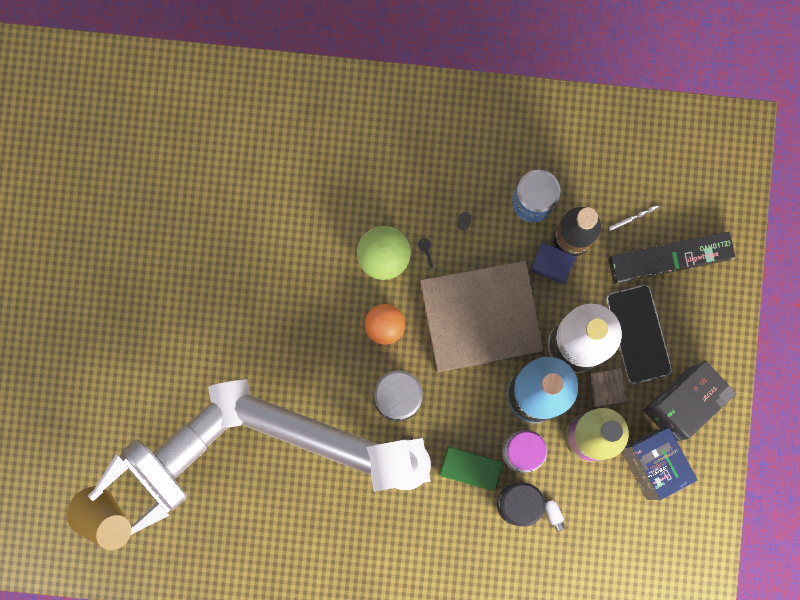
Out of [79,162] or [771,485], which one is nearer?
[79,162]

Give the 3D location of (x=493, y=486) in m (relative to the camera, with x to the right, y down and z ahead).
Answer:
(0.145, 0.289, 3.006)

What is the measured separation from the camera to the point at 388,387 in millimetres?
2945

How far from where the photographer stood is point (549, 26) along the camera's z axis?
13.126 feet

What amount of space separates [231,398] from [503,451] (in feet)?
1.433

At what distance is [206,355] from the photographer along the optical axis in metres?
3.056

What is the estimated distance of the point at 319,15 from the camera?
13.113ft

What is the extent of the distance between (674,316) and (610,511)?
0.324 m

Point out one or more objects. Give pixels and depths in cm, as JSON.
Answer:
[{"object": "bottle", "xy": [542, 390], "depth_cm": 276.8}, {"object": "can", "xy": [398, 396], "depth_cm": 294.4}]

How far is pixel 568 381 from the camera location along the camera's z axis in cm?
279.6

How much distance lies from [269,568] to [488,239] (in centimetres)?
62.1

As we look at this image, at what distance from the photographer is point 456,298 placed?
3.036m

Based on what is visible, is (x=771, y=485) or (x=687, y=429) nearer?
(x=687, y=429)

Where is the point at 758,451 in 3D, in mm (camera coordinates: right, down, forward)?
(724, 306, 3920)

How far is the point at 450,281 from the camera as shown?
3039mm

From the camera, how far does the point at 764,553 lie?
3900mm

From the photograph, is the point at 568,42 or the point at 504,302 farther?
the point at 568,42

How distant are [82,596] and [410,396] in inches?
23.75
